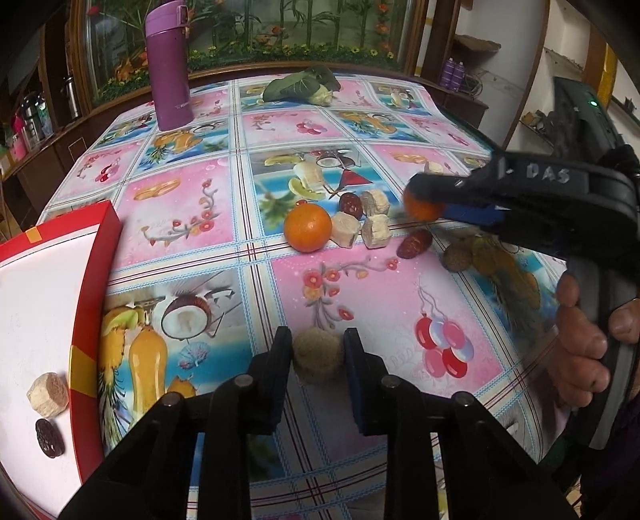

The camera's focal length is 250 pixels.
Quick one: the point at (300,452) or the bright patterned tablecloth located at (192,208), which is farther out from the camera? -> The bright patterned tablecloth located at (192,208) is the farther one.
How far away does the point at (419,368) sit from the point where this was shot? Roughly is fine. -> That's 0.12 m.
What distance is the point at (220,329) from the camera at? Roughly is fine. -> It's 0.12 m away.
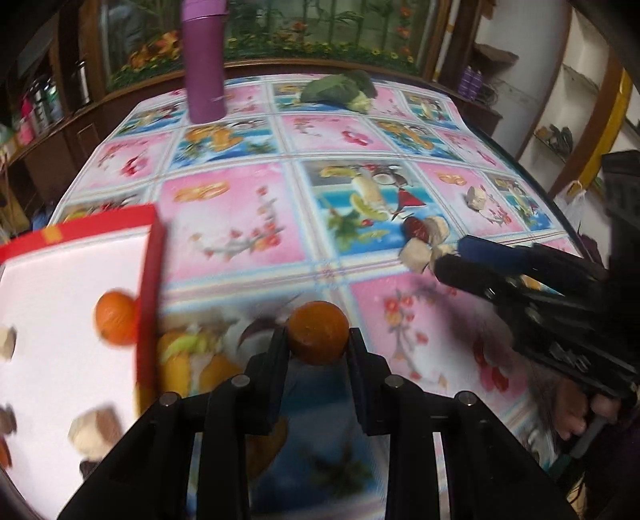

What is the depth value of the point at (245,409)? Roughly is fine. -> Estimated at 0.07 m.
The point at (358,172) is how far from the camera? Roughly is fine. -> 0.23 m.
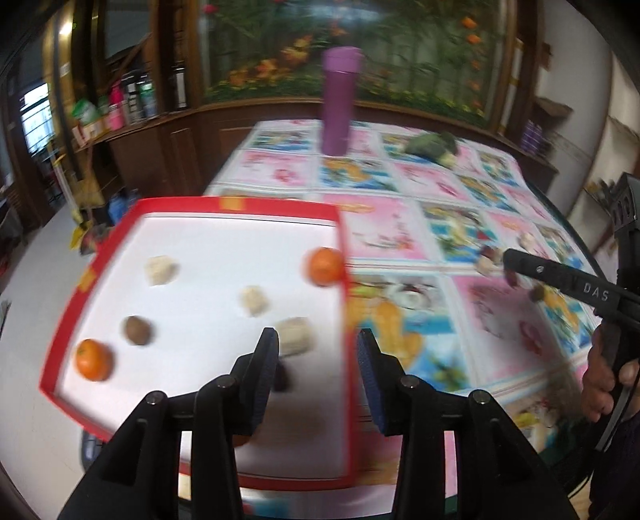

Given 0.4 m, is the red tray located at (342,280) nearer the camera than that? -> Yes.
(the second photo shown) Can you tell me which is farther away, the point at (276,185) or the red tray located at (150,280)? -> The point at (276,185) is further away.
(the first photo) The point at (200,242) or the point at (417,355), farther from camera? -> Farther: the point at (200,242)
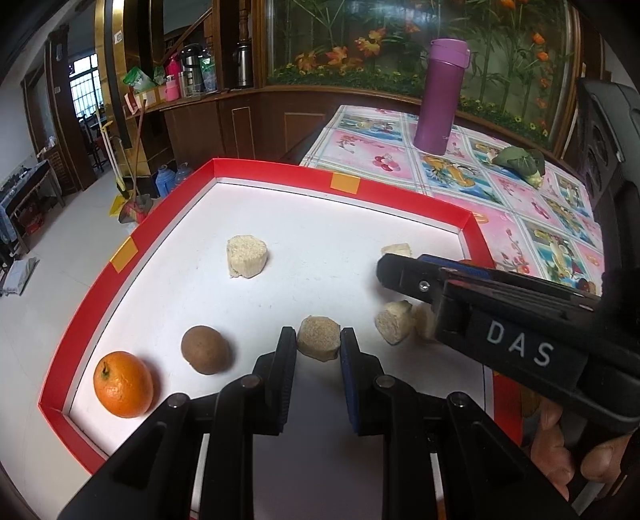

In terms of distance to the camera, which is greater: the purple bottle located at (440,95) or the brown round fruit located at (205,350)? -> The purple bottle is further away.
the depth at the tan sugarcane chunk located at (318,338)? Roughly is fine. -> Somewhere near 0.11 m.
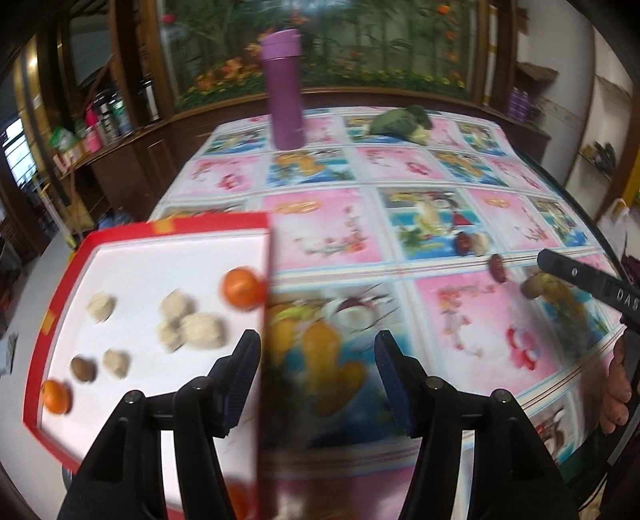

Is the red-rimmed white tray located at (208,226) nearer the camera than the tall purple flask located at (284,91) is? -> Yes.
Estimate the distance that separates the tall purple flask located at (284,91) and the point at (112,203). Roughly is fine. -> Approximately 1.52 m.
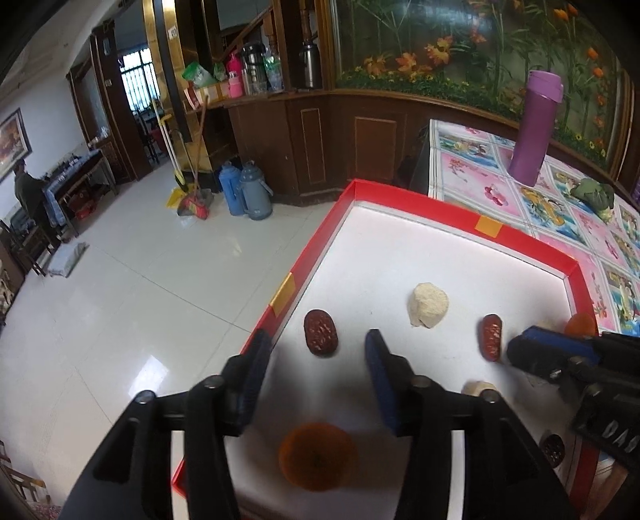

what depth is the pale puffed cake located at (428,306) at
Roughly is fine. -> That's 0.13 m.
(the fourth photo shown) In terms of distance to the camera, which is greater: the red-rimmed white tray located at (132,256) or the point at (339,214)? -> I'd go with the point at (339,214).
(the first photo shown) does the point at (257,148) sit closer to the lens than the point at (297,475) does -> No.
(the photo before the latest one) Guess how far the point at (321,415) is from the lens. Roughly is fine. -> About 0.13 m from the camera.
